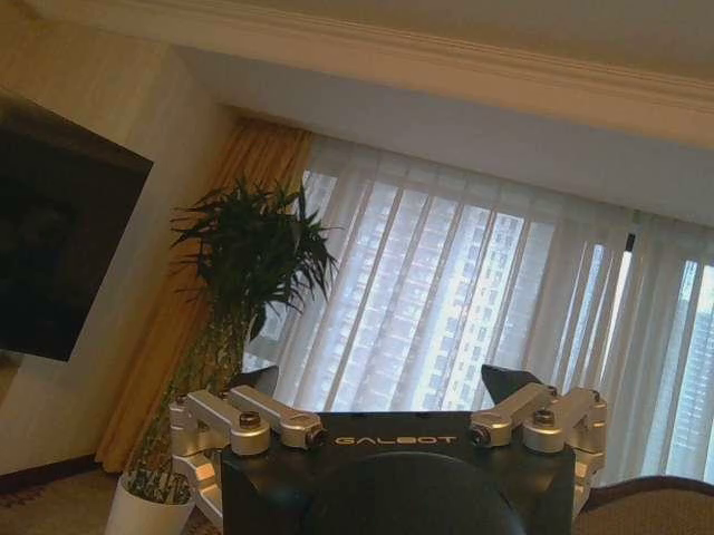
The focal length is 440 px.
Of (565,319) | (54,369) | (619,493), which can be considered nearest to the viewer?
(619,493)

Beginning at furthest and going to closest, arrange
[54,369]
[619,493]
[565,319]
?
[565,319], [54,369], [619,493]

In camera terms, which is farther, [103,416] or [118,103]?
[103,416]

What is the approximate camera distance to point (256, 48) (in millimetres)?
2015

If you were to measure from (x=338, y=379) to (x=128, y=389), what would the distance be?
1205 mm

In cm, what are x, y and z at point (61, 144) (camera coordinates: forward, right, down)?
(170.5, -115.8, -51.0)

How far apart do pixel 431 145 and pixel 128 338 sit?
1.992 meters

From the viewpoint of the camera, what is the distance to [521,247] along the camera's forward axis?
2.529 m

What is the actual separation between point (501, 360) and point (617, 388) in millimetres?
614

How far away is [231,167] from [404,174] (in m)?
1.078

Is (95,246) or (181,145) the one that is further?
(181,145)

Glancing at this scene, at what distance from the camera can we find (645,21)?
4.788ft

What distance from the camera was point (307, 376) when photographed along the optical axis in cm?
256.0

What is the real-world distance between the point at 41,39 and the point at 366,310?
224.2cm

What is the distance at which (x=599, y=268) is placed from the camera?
8.030ft

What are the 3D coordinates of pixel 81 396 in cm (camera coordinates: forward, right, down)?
(229.3, -145.0, 64.1)

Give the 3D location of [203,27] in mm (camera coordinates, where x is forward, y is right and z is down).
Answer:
(2082, -737, -1183)

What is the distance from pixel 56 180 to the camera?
1709mm

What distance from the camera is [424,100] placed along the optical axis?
1.907 metres

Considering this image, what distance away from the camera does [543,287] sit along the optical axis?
2466 mm

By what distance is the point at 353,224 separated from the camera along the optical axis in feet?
8.926

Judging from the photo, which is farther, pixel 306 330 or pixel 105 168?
pixel 306 330

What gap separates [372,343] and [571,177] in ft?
4.477
